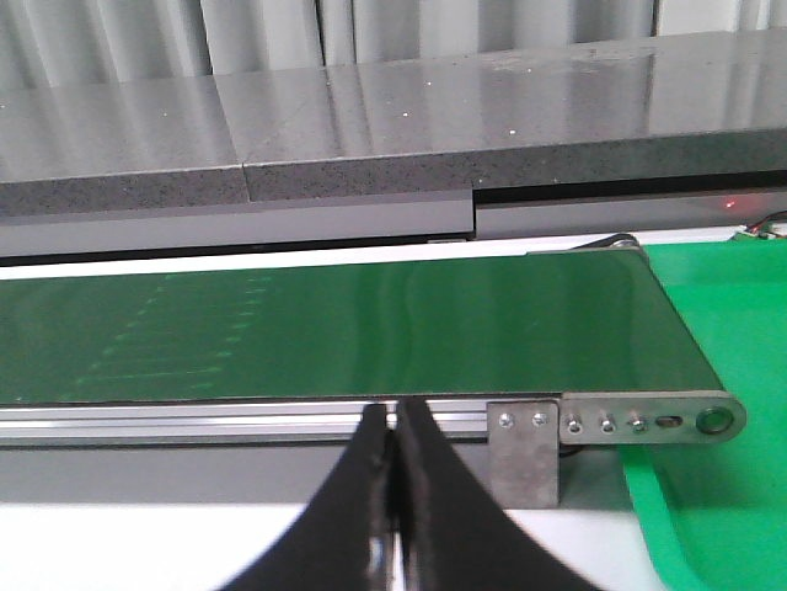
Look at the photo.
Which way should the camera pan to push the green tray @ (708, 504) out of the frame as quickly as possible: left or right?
left
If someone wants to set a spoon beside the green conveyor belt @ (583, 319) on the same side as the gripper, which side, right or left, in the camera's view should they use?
left
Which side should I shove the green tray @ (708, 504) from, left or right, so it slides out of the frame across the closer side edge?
left
